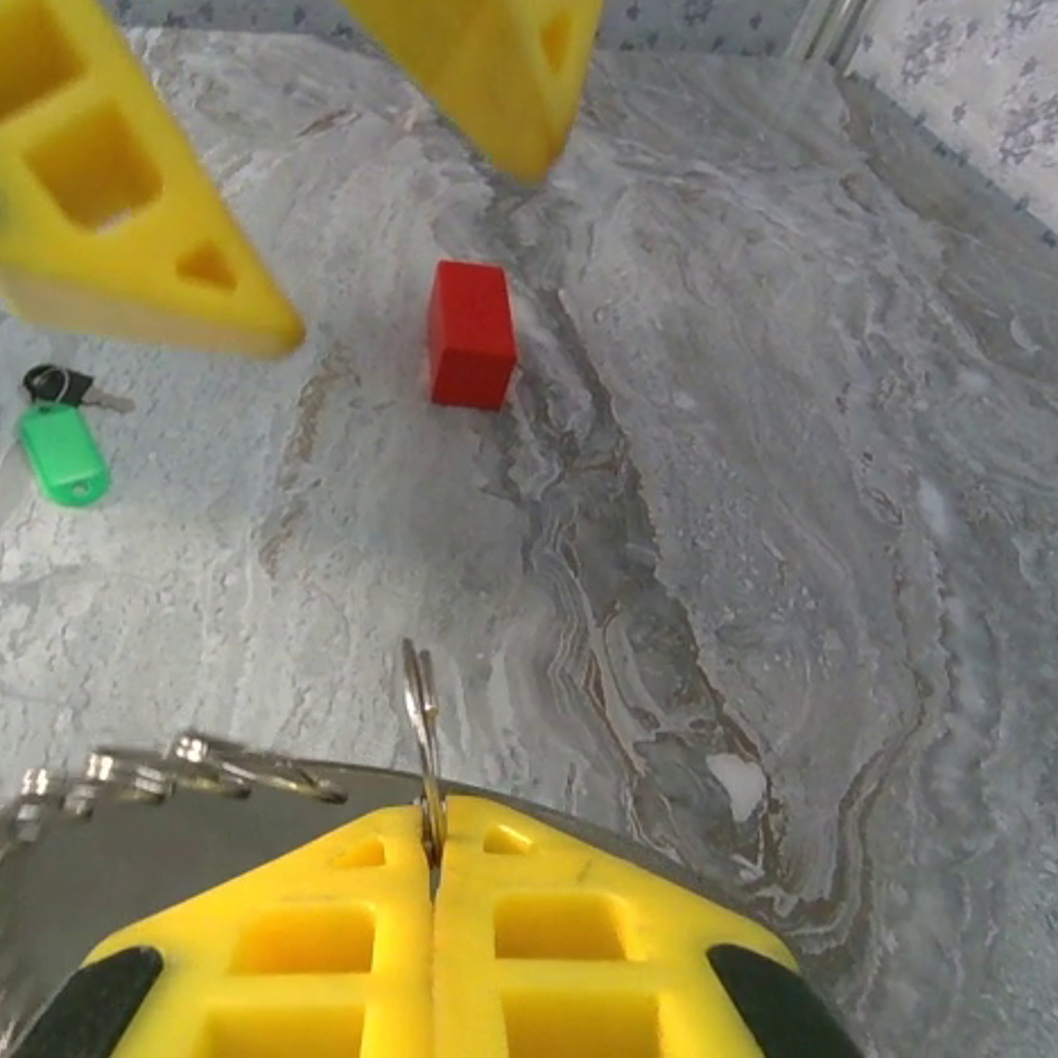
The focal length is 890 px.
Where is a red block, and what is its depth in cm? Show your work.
Position in the image: (473, 335)
Endpoints: (430, 334), (514, 334)
Apparent size = 514 - 430 = 84 px
Actual size ~ 3.3 cm
Depth = focal length * actual size / apparent size = 890 * 3.3 / 84 = 35.0 cm
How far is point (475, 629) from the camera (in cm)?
29.4
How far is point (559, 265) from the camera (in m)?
0.44
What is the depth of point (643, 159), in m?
0.54
